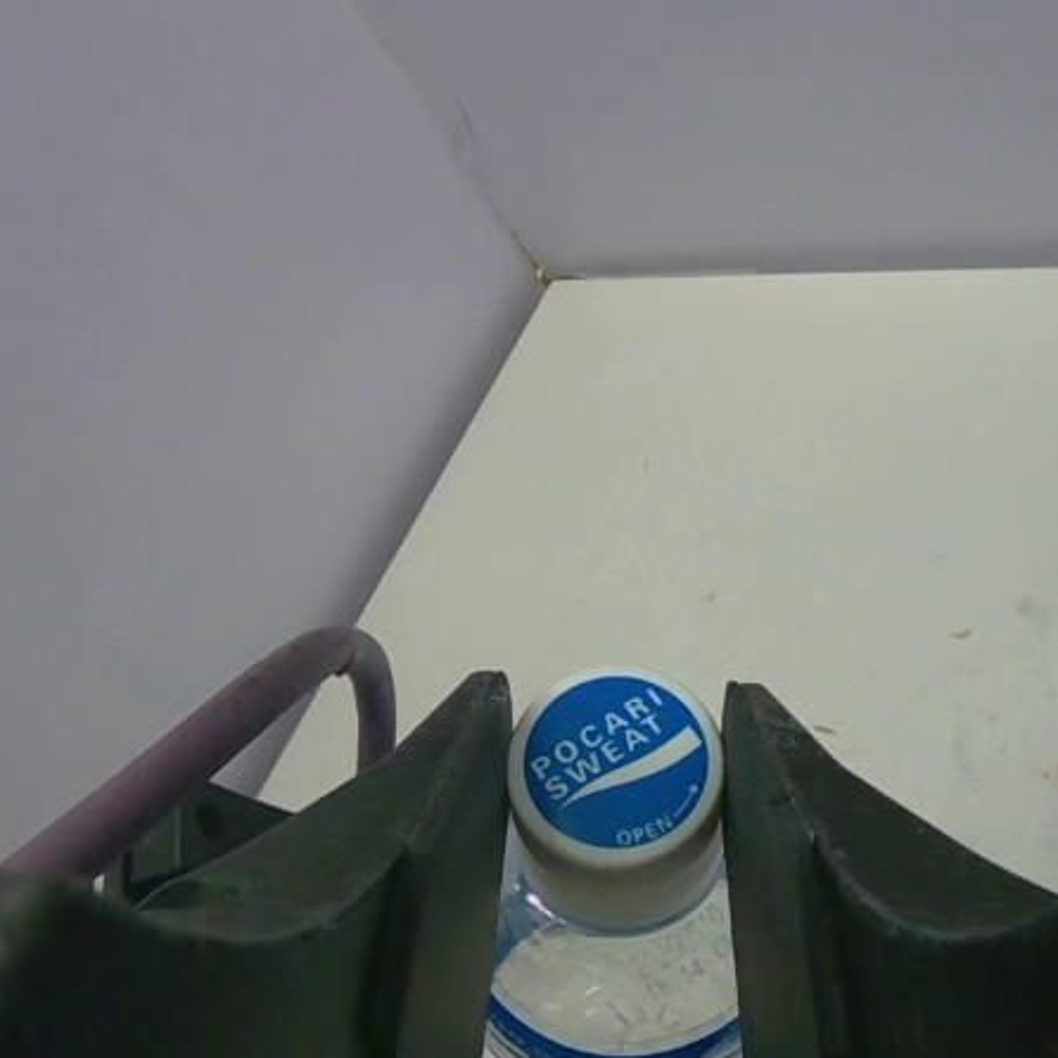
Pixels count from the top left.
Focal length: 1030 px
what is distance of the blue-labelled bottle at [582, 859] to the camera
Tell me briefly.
Approximately 12.7 cm.
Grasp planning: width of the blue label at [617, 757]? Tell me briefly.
That'd be about 2.4 cm.
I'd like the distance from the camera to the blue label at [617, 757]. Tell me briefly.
Maybe 13.3 cm.
